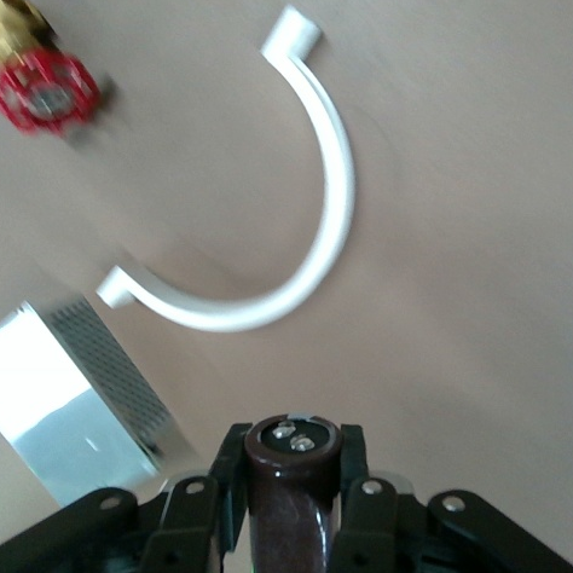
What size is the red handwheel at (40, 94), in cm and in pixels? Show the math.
Physical size ≈ 4.8 cm
Opposite edges: (3, 113), (87, 72)
Size in pixels = sqrt((87 - 3)^2 + (113 - 72)^2) = 93 px
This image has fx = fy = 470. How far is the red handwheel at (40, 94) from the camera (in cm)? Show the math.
Depth = focal length * physical size / size in pixels = 470 * 4.8 / 93 = 24.3 cm
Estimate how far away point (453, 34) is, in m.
0.219
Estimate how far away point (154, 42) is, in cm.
25.5
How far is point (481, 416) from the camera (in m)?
0.274
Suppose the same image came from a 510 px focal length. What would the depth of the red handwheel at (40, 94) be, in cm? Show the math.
Depth = focal length * physical size / size in pixels = 510 * 4.8 / 93 = 26.3 cm
